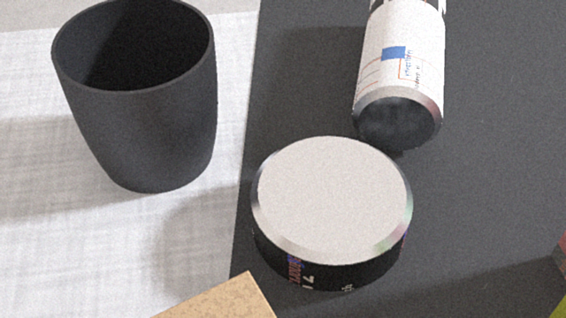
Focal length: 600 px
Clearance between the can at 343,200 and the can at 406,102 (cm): 2.1 cm
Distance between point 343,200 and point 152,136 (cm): 10.4 cm
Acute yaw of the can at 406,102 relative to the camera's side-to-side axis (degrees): 79 degrees
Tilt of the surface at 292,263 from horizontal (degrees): 90 degrees
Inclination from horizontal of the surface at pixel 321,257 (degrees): 45 degrees
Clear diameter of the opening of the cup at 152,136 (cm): 7.9 cm
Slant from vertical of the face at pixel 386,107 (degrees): 0 degrees
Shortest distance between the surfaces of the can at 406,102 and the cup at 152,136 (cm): 8.0 cm
